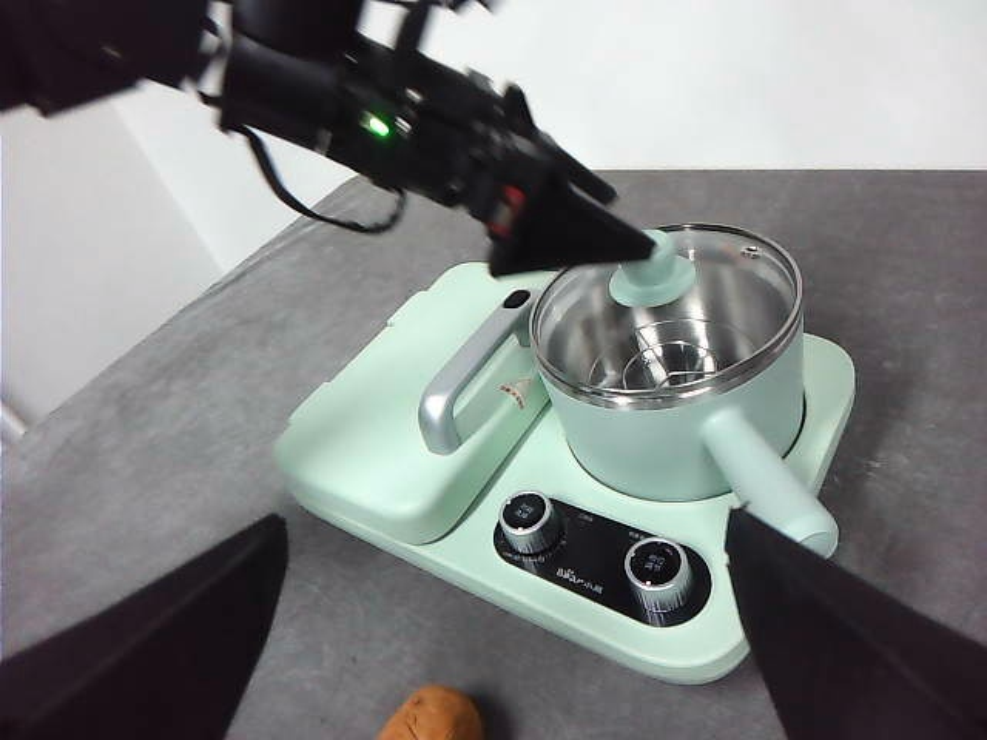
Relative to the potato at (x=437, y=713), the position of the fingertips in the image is higher.
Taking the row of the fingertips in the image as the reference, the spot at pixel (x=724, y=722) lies below it.
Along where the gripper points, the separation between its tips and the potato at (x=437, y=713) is 0.175m.
